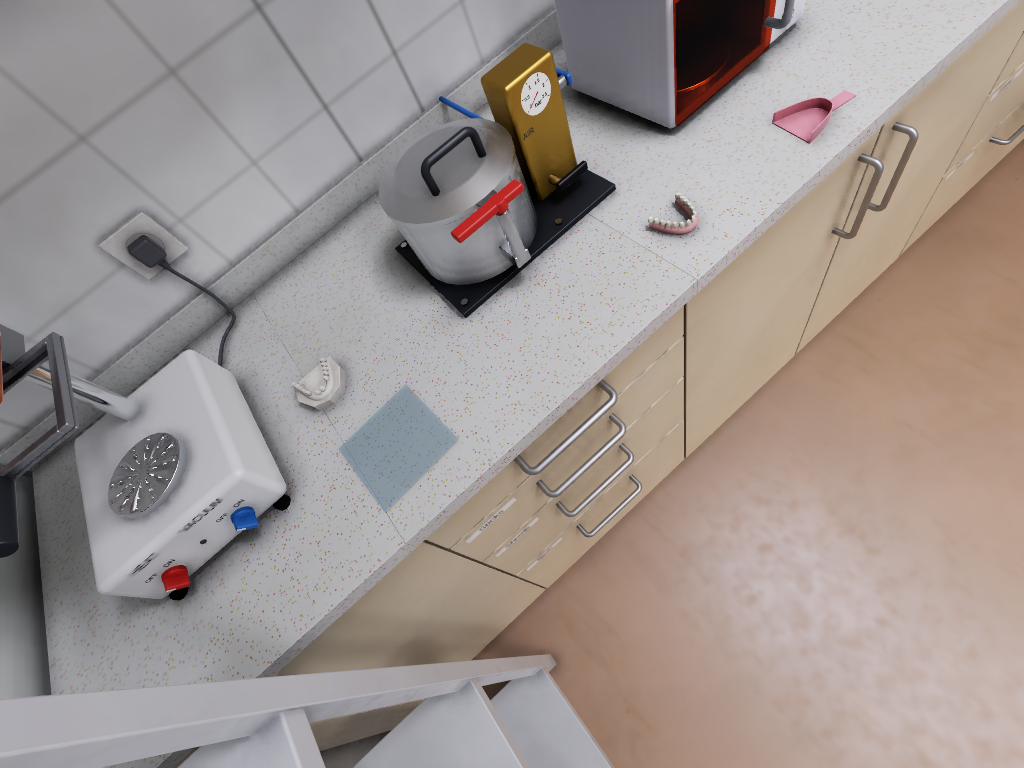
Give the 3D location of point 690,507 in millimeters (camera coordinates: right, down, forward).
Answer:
(493, 341, 1330)

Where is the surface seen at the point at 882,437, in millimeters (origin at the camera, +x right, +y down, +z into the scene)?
(974, 141, 1265)

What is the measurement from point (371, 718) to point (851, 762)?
1.011 meters

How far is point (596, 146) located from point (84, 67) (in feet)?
2.338

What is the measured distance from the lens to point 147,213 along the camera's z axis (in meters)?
0.746

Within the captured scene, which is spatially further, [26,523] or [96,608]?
[26,523]

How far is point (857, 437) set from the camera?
1.283m

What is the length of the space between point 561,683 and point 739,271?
1083 millimetres

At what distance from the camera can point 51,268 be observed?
716 mm

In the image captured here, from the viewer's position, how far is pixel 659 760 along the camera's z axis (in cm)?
110.4

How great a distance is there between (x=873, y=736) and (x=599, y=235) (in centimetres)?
119.3

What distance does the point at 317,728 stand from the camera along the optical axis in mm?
854

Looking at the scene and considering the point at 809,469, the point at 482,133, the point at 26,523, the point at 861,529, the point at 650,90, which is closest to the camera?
the point at 482,133

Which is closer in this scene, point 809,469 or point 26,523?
point 26,523

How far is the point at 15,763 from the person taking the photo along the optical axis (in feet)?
0.797

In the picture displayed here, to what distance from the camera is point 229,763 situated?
1.285 feet

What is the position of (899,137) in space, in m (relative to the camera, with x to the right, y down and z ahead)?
(0.651, -0.414, 0.809)

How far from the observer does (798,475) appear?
1.284m

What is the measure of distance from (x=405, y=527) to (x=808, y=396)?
1.253 metres

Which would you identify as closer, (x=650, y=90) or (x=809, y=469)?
(x=650, y=90)

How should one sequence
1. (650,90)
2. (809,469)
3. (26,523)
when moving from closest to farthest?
(650,90), (26,523), (809,469)

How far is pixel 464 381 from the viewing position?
66.8cm

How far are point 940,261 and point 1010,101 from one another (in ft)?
1.527
